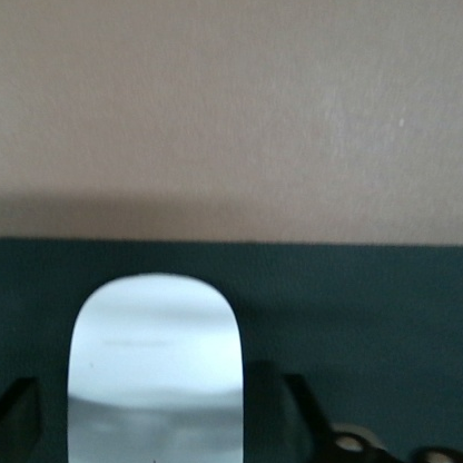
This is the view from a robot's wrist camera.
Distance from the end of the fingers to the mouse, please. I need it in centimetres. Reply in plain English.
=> Around 2 centimetres, I'd say.
